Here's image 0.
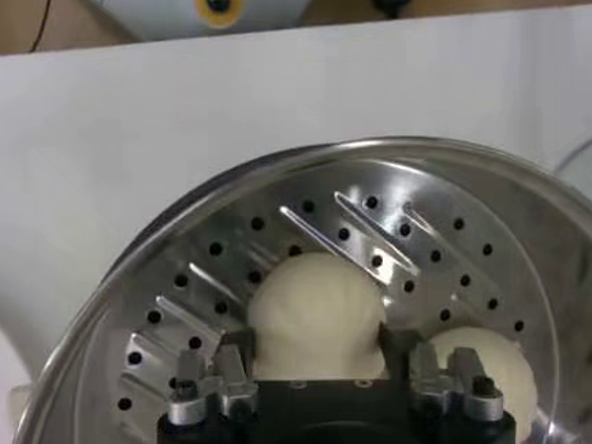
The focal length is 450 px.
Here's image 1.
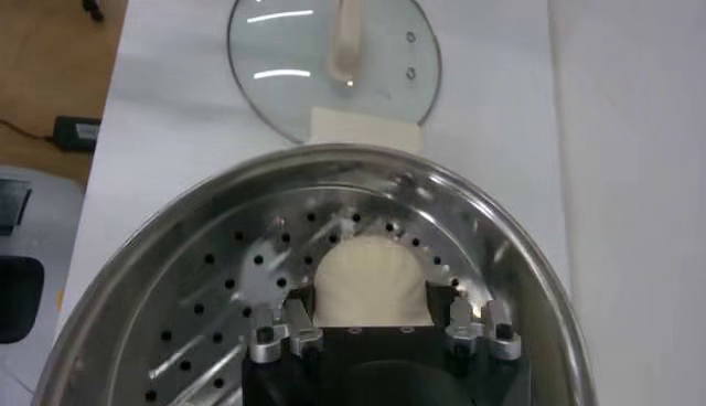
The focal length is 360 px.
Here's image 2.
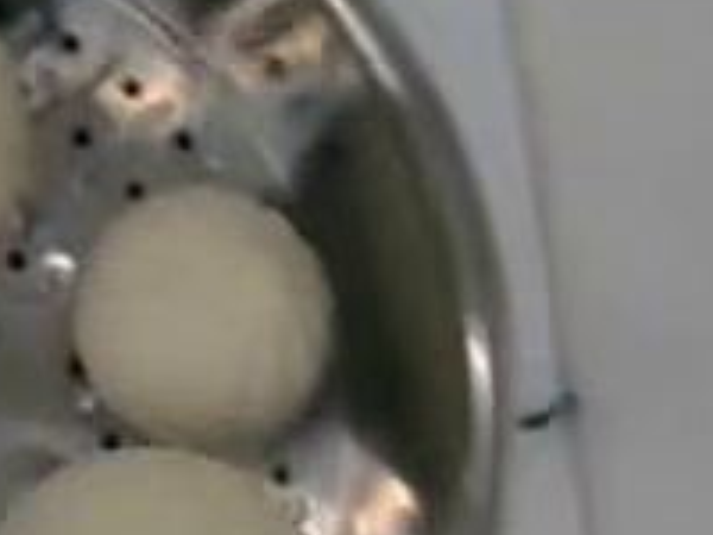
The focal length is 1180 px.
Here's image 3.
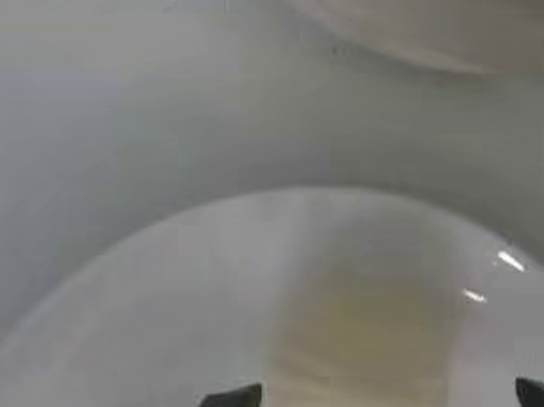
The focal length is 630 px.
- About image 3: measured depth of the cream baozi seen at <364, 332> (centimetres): 26.5
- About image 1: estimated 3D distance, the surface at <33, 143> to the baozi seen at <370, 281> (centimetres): 125.0
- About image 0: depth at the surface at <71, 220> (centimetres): 35.1
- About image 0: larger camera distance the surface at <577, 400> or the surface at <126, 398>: surface at <577, 400>
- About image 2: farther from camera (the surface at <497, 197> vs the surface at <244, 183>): surface at <497, 197>
